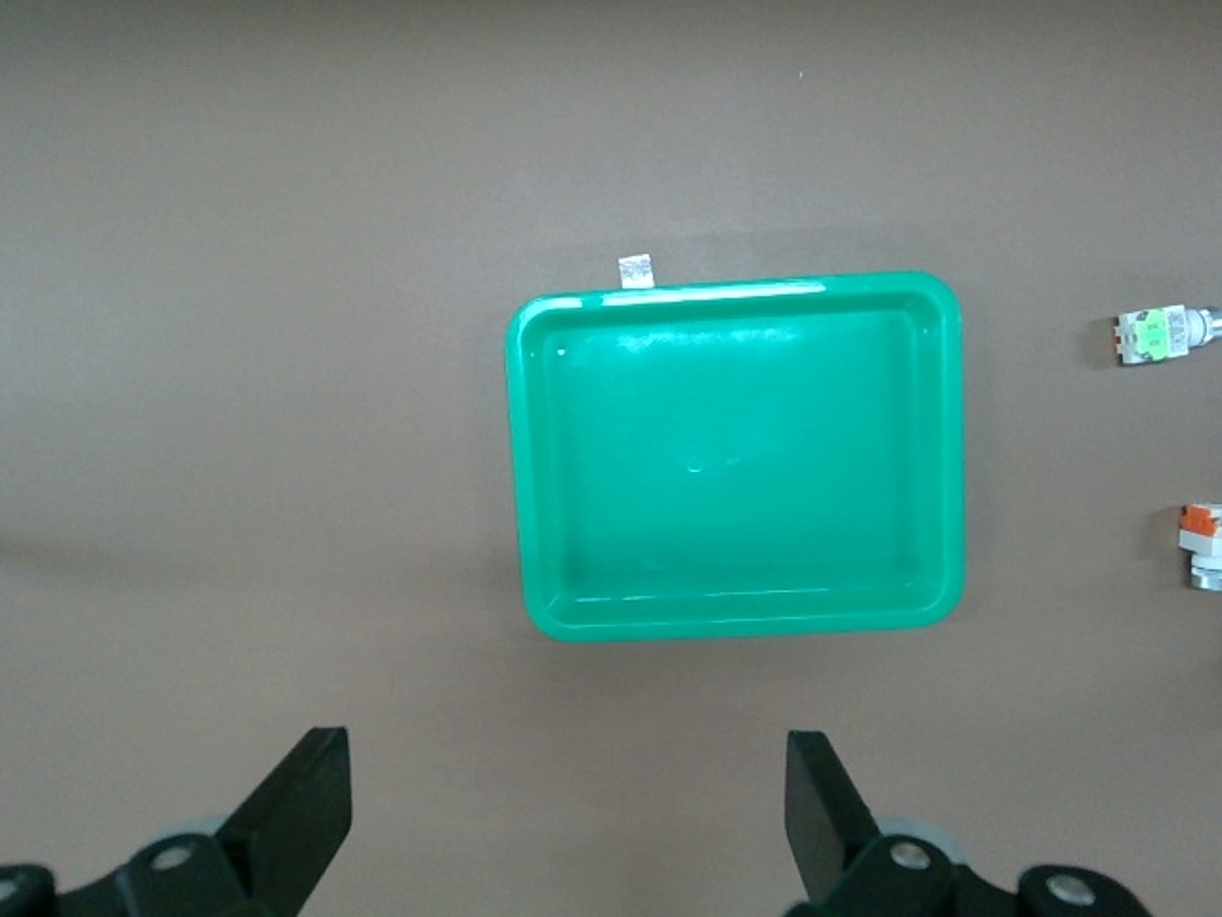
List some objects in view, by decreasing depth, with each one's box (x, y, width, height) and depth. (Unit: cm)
- green plastic tray: [506, 273, 458, 369], 57.4 cm
- white green electrical connector: [1113, 306, 109, 59], 54.6 cm

